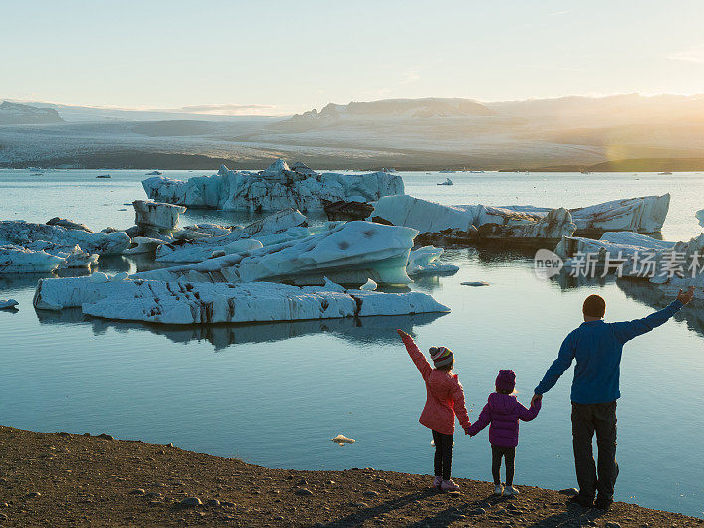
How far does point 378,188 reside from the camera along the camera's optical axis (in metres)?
44.3

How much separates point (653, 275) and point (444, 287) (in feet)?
19.8

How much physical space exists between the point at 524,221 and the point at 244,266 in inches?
671

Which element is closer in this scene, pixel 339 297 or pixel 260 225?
pixel 339 297

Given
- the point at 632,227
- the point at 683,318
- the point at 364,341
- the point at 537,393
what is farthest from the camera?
the point at 632,227

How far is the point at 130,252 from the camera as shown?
2603cm

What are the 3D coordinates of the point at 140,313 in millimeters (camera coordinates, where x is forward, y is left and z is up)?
(14370, 4353, -1017)

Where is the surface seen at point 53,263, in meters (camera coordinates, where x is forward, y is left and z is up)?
(22.00, 9.36, 0.03)

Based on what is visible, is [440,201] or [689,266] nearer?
[689,266]

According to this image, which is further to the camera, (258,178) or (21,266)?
(258,178)

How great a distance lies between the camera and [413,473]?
673cm

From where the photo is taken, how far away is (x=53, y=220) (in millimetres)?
28831

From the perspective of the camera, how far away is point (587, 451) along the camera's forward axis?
5135 millimetres

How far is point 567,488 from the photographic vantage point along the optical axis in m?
6.29

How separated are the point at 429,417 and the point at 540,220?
89.1 ft

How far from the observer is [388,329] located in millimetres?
13784

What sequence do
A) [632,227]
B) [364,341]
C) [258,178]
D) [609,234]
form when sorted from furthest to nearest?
[258,178]
[632,227]
[609,234]
[364,341]

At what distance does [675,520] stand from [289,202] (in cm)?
4203

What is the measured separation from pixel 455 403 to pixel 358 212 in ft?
121

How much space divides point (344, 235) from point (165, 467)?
12694 mm

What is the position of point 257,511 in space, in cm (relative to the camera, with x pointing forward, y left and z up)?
(501, 68, -178)

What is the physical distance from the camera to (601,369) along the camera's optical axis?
5.04m

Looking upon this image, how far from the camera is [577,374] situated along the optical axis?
5.13 meters
